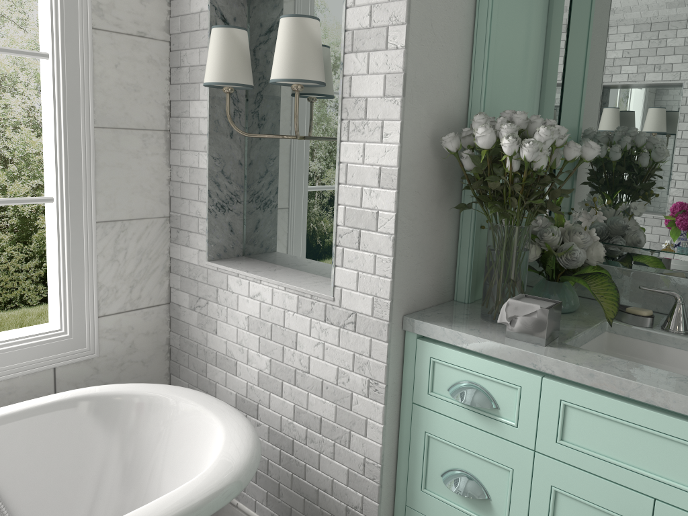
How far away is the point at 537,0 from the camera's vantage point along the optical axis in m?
2.12

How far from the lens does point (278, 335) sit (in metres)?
2.16

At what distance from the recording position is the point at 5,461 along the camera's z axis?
74.8 inches

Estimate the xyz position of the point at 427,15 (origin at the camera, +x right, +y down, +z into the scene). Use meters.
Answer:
(0.24, -0.64, 1.74)

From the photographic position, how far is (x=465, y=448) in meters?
1.75

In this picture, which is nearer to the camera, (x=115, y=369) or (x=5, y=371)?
(x=5, y=371)

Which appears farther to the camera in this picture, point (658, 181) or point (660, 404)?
point (658, 181)

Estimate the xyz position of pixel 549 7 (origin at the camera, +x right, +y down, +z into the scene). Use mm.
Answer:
(754, -827, 2180)

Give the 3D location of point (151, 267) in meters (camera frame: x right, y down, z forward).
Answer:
(-0.82, 0.15, 2.54)

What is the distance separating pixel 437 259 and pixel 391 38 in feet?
2.35

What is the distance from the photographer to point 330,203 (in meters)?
2.18

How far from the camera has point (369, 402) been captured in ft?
6.20

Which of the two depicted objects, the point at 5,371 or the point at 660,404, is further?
the point at 5,371

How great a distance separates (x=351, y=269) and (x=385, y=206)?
0.25m

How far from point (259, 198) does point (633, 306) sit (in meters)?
1.46

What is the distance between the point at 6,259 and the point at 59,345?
211 inches

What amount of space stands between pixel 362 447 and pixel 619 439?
2.61 feet

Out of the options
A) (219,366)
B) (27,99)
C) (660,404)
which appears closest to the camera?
(660,404)

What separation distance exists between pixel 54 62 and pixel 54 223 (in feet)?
1.93

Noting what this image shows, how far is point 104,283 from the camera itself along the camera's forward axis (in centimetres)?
239

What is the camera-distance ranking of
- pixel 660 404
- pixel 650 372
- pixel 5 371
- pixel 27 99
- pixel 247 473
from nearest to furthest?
pixel 660 404
pixel 650 372
pixel 247 473
pixel 5 371
pixel 27 99

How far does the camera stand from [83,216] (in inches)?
90.1

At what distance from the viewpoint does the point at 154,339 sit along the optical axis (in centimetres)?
260
